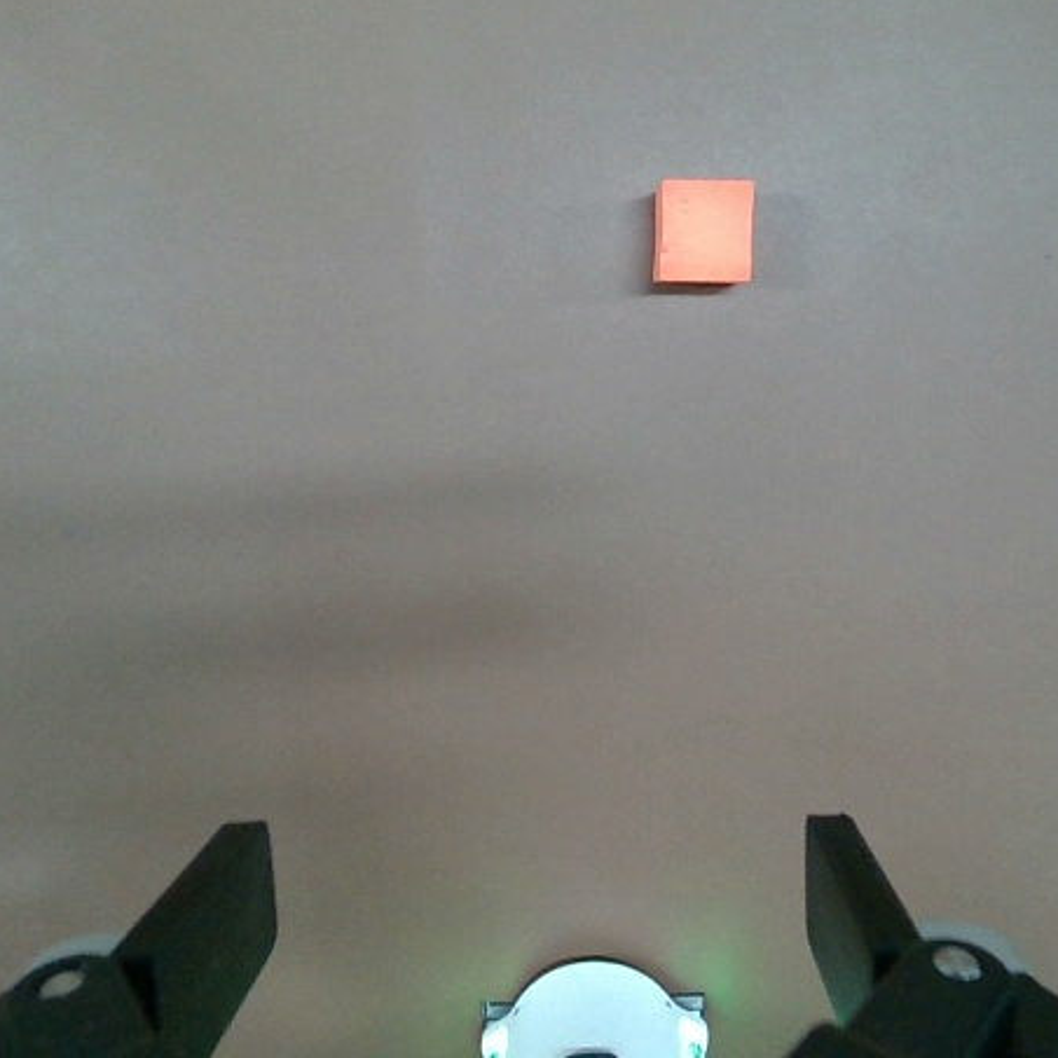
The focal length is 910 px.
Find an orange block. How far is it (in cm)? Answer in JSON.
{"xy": [705, 232], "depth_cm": 58.9}
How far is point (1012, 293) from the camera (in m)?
0.64
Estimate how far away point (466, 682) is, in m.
0.70
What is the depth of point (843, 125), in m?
0.62
